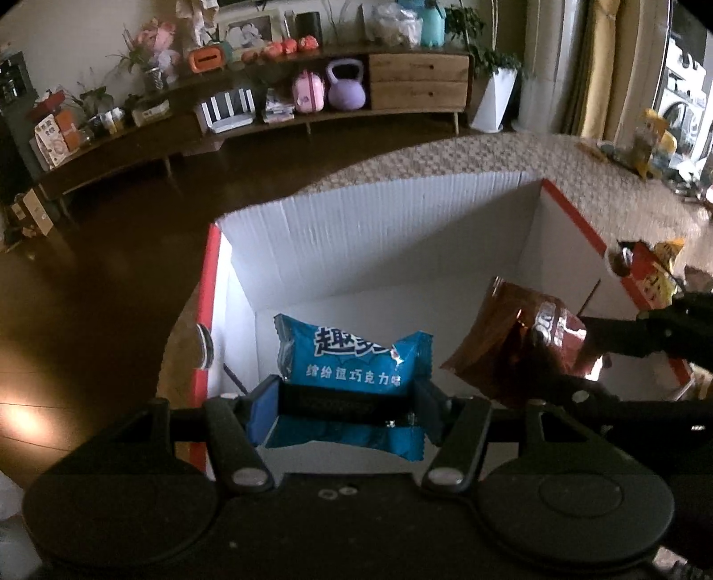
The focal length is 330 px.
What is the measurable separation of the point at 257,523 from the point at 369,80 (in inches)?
64.46

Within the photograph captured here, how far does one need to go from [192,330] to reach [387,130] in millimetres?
1608

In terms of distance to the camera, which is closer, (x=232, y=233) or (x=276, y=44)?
(x=232, y=233)

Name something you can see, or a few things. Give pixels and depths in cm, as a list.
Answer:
- white box (378, 241): 26.9 cm

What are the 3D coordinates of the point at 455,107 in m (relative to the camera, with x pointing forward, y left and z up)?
(1.410, -0.533, 0.997)

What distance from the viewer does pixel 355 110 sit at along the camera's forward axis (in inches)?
55.70

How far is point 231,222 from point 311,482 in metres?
0.21

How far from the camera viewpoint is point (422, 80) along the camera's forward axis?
128.6 cm

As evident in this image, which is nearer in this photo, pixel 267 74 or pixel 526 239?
pixel 526 239

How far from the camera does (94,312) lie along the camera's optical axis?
3.348 ft

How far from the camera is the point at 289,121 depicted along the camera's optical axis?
4.631ft

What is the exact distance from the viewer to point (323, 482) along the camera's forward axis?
0.198 feet

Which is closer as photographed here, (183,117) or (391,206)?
(391,206)

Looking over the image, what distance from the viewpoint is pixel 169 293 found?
1.04 m

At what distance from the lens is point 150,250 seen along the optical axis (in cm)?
118.5

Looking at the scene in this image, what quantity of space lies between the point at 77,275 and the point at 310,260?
152.8 centimetres

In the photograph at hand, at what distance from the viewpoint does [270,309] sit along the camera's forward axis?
303 millimetres

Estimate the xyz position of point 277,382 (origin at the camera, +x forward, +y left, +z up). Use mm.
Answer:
(139, 31, -33)
